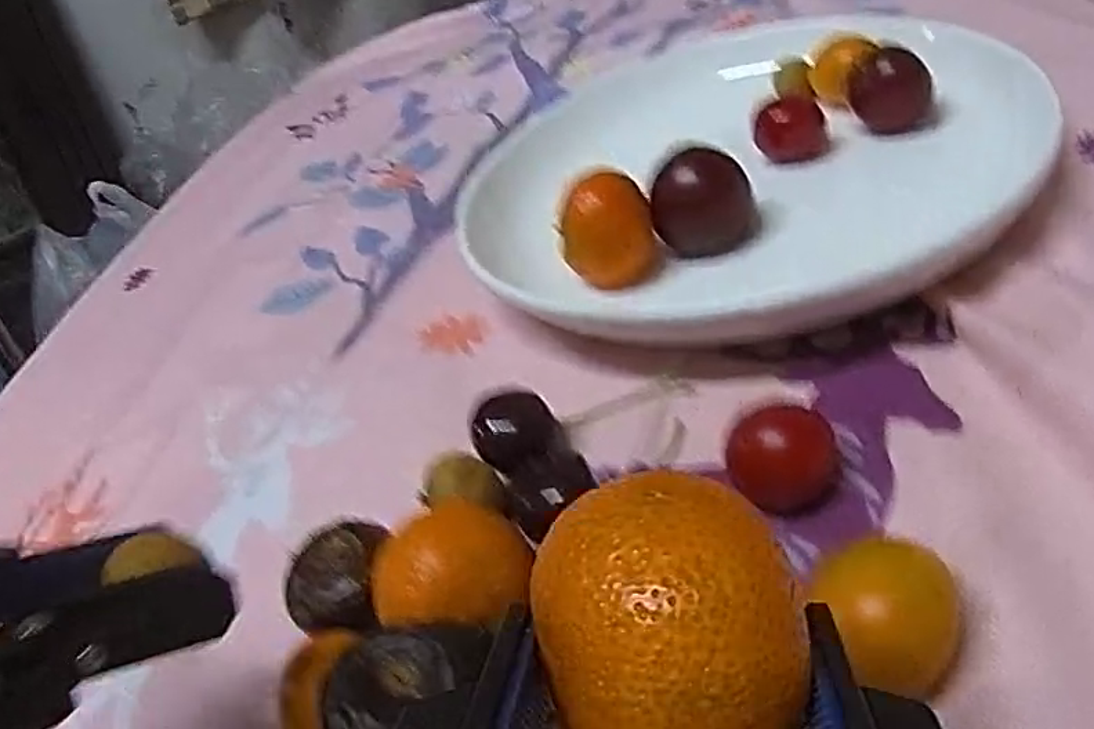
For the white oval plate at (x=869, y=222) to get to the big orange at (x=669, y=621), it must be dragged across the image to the left.
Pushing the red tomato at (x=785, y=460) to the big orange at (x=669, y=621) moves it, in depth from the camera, closer
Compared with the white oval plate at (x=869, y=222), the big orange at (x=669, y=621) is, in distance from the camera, closer.
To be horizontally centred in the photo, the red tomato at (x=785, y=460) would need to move left.
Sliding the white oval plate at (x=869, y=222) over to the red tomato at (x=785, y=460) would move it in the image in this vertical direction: down.
